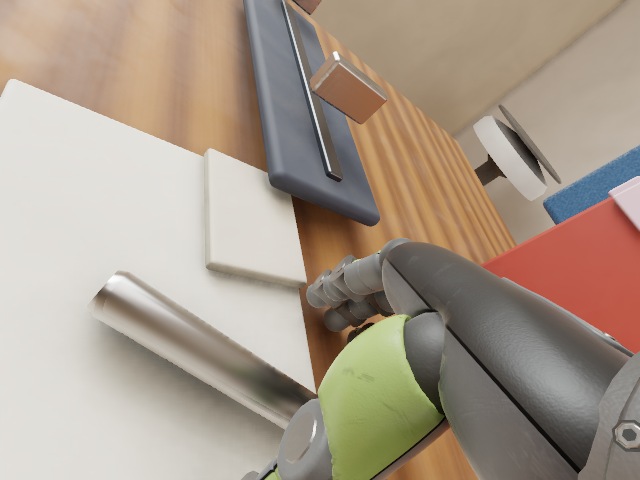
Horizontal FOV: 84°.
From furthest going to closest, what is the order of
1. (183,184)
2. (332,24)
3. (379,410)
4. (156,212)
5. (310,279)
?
(332,24), (310,279), (183,184), (156,212), (379,410)

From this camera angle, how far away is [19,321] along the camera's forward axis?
114mm

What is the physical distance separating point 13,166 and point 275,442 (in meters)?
0.152

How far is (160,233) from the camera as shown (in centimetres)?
16.6

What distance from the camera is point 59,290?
126 millimetres

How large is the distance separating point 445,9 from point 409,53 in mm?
265

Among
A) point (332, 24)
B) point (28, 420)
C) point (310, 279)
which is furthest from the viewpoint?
point (332, 24)

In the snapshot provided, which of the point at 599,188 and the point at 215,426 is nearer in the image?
the point at 215,426

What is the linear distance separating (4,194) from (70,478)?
3.94 inches

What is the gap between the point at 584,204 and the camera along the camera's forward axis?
1.215 m

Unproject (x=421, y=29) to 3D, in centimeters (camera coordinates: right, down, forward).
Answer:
(55.1, -114.2, 193.3)

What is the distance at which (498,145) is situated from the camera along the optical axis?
160.2cm

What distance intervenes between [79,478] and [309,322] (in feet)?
0.404

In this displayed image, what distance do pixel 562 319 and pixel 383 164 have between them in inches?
14.60

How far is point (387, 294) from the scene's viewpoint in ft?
0.395

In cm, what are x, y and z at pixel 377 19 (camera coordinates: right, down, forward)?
(29.8, -114.3, 184.7)

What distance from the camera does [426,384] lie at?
81 mm

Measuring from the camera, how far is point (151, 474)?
116mm

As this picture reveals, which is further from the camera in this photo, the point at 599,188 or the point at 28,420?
the point at 599,188

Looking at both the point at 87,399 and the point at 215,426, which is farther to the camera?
the point at 215,426

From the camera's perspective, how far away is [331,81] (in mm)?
247

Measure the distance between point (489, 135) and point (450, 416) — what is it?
1.811 metres

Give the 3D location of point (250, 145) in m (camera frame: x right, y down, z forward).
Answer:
(-0.051, -0.069, 0.262)
